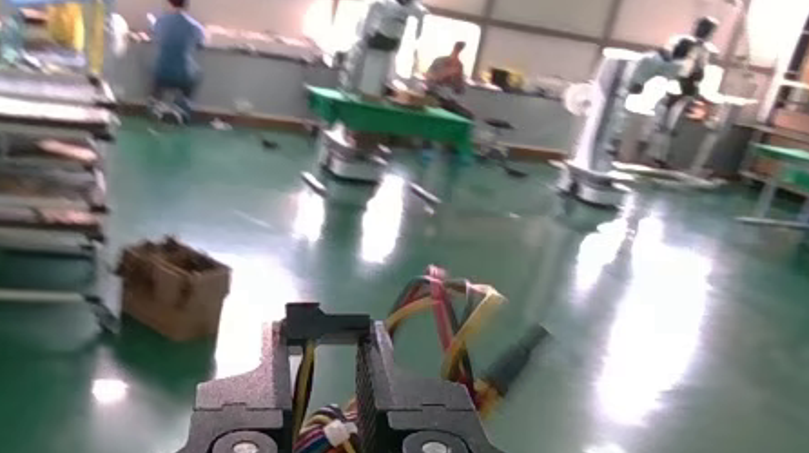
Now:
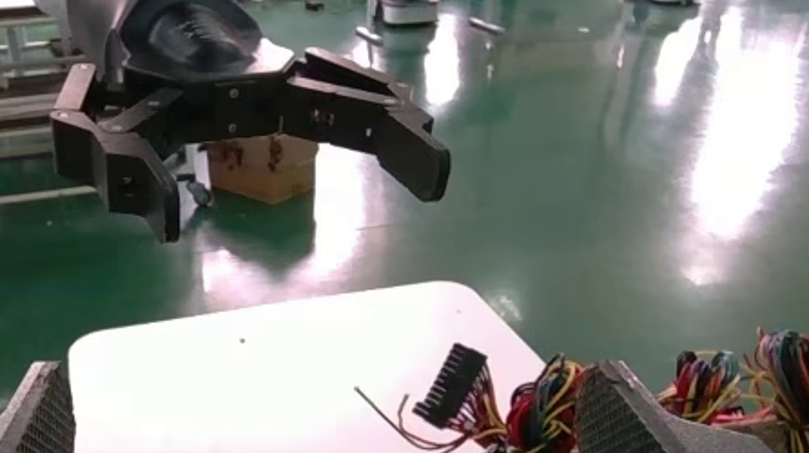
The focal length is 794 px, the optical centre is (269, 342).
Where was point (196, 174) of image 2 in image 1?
[104, 298]
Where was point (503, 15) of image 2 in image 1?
[445, 185]
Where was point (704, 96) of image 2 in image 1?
[618, 296]
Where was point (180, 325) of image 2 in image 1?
out of view
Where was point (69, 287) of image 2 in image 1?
out of view
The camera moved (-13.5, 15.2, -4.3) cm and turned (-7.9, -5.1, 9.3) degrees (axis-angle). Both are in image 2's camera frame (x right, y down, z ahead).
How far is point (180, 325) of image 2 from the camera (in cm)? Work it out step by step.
Match in image 1: out of view, so can't triangulate
Depth by eye ≈ 108.7 cm
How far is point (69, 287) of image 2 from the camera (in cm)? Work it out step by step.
Match in image 1: out of view, so can't triangulate
Depth by eye ≈ 275.9 cm
